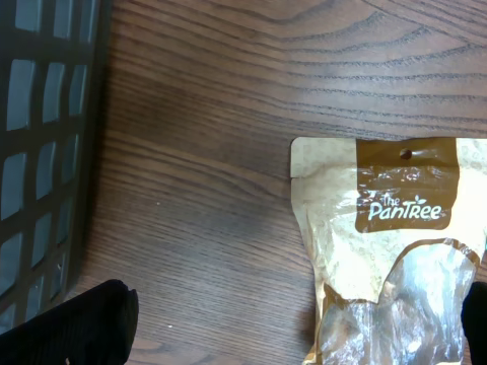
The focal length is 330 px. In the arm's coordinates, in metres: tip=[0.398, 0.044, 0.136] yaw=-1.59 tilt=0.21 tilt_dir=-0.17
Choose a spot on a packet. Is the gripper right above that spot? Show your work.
Packet: at (401, 202)
Where the gripper would land: (281, 181)
Offset right in the image ~ 0.079 m
Offset up in the image ~ -0.008 m
Image right, in the arm's axes = (cos(yaw), sin(yaw)) = (cos(-1.59), sin(-1.59)) = (-0.019, -1.000)
Image up, in the arm's axes = (-sin(yaw), cos(yaw)) = (1.000, -0.019)
Move = offset right * image right + offset up * image up = 0.079 * (-0.019, -1.000) + (-0.008) * (1.000, -0.019) = (-0.010, -0.079) m
Target = tip + move = (0.398, 0.044) + (-0.010, -0.079) = (0.388, -0.035) m
Length of the move = sqrt((-0.010)**2 + (-0.079)**2) = 0.080 m
Lined up (within 0.02 m)? 0.080 >= 0.02, so no
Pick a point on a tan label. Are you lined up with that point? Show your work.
Tan label: at (407, 168)
Where the gripper would land: (281, 181)
Offset right in the image ~ 0.082 m
Offset up in the image ~ 0.014 m
Image right, in the arm's axes = (cos(yaw), sin(yaw)) = (cos(-1.59), sin(-1.59)) = (-0.019, -1.000)
Image up, in the arm's axes = (-sin(yaw), cos(yaw)) = (1.000, -0.019)
Move = offset right * image right + offset up * image up = 0.082 * (-0.019, -1.000) + 0.014 * (1.000, -0.019) = (0.012, -0.082) m
Target = tip + move = (0.398, 0.044) + (0.012, -0.082) = (0.410, -0.038) m
Length of the move = sqrt(0.012**2 + (-0.082)**2) = 0.083 m
Lined up (within 0.02 m)? 0.083 >= 0.02, so no
